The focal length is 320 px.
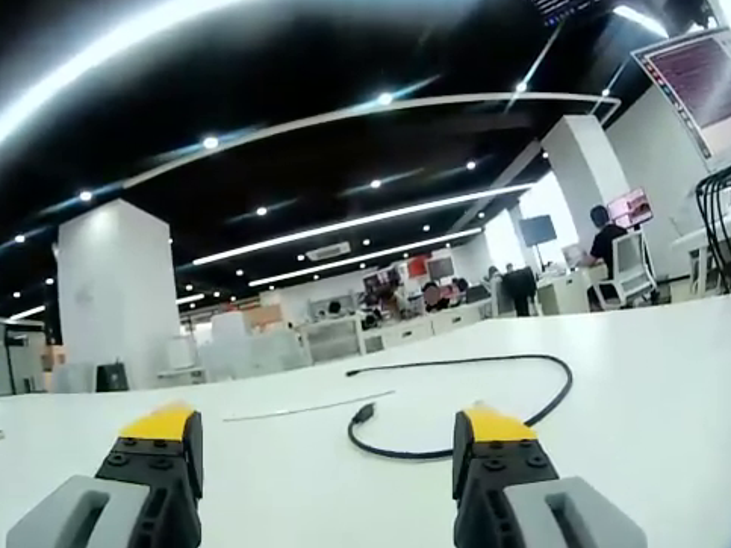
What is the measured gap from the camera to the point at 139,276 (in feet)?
8.735

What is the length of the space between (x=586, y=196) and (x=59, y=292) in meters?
6.266

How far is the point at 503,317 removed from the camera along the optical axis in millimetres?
2352

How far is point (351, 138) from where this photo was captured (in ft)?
11.714

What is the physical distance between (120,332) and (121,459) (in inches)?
121.37

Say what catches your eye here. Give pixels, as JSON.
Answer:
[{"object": "black data cable", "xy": [569, 382]}]

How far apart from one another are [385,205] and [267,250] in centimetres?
222.7

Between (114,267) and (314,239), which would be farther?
(314,239)

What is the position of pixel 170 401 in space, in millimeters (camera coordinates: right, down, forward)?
(-529, 368, 721)

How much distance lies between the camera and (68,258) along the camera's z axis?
2.278 m

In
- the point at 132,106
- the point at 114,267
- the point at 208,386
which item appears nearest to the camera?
the point at 208,386

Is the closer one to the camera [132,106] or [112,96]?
[112,96]

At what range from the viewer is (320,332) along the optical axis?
2.353 meters

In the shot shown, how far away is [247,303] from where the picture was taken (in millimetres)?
5490

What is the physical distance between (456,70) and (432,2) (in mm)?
967

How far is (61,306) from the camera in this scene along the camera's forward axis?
7.189 feet

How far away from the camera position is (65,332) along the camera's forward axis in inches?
84.85

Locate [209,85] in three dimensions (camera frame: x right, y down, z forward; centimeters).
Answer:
(-127.7, -160.2, 213.2)
